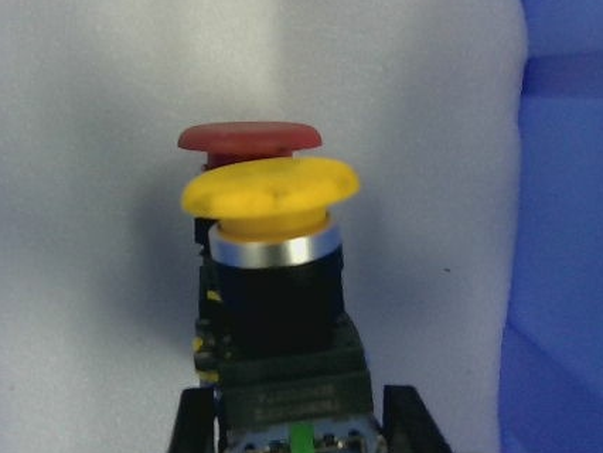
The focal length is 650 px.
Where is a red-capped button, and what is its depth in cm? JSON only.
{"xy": [235, 140], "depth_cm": 17.0}
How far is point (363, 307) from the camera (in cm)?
21.5
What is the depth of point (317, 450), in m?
0.137
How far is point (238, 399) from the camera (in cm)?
13.7
